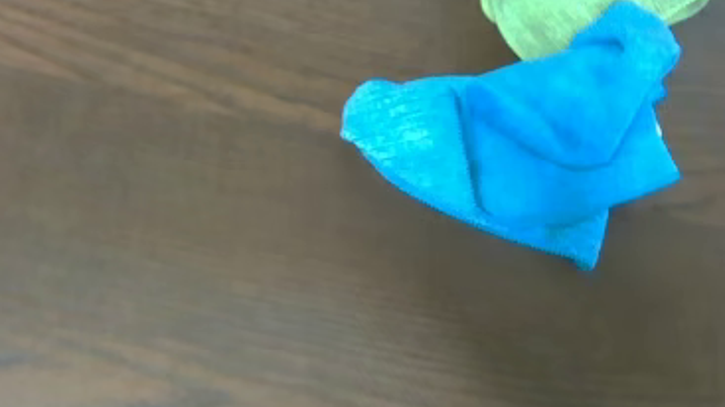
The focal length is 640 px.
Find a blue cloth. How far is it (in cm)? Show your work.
Pixel: (524, 147)
Endpoints: (503, 68), (563, 256)
Apparent span = sqrt((563 - 503)^2 + (256 - 68)^2) = 197 px
Actual span ≈ 13.5 cm
Distance = focal length * actual span / apparent span = 640 * 13.5 / 197 = 43.9 cm
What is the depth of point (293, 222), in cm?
39.8
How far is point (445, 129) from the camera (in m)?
0.374
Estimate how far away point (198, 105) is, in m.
0.419
